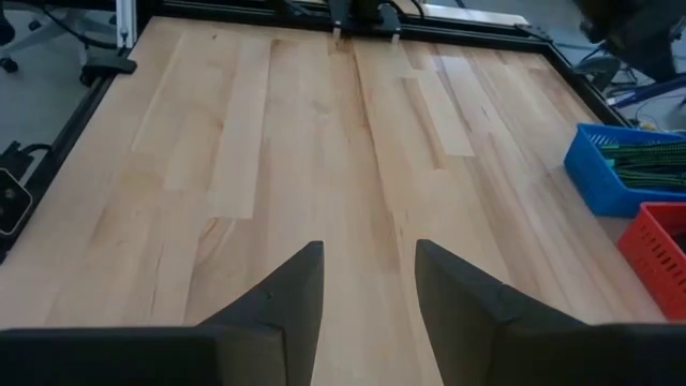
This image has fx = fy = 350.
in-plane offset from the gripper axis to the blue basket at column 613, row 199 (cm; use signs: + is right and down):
(29.1, 8.2)
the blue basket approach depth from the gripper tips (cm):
26.0
